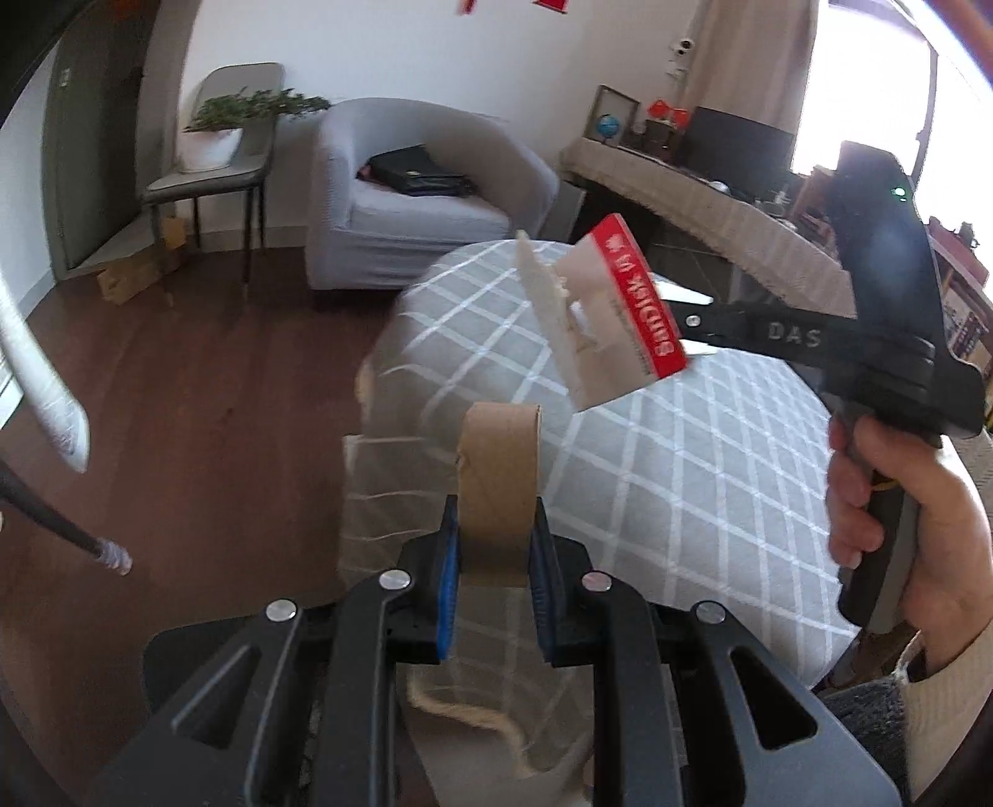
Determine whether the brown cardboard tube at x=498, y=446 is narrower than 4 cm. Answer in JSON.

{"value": true}

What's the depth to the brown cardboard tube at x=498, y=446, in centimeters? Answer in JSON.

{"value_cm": 10.7}

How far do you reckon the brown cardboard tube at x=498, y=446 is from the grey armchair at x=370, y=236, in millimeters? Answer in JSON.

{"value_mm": 988}

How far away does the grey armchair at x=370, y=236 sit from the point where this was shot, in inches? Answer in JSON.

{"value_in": 35.7}

